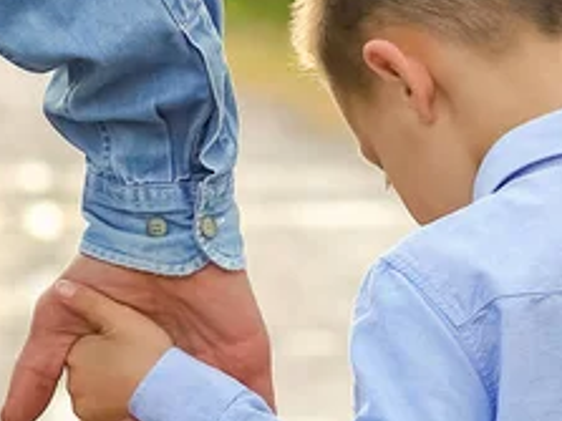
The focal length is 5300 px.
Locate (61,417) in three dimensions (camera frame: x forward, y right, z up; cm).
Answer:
(1790, -74, -70)

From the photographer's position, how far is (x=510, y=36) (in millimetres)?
4708

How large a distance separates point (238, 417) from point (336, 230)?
81.6ft

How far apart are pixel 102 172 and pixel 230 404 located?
27 centimetres

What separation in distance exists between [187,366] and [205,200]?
0.17m

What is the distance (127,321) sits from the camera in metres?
4.79

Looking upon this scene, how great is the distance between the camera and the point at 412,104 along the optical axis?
15.5ft

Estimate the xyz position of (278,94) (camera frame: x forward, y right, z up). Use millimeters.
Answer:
(67319, -32, 1471)

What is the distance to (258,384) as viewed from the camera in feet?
16.3

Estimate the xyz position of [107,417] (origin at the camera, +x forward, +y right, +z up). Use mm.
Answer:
(4837, -158, -188)

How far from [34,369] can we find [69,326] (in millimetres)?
118

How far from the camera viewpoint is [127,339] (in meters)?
4.77

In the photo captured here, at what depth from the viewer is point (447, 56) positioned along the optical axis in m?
4.69

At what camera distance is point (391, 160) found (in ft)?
15.8

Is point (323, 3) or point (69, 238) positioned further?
point (69, 238)

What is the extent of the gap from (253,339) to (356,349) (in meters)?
0.41

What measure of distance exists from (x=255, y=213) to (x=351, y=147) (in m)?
13.0

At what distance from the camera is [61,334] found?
4.89 meters

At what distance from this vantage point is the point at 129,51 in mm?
4592
